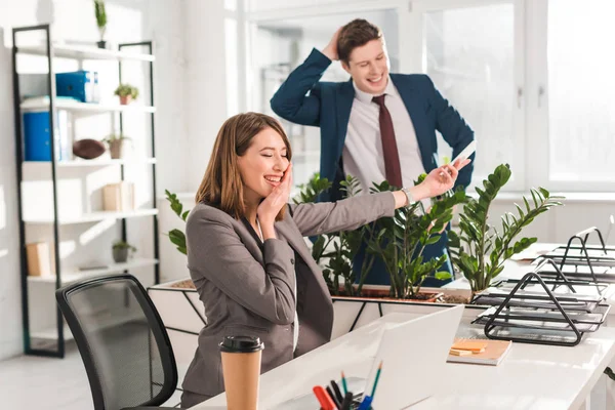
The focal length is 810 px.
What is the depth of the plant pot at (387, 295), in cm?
248.9
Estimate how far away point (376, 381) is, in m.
1.100
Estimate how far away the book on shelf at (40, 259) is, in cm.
460.5
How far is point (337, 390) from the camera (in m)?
1.124
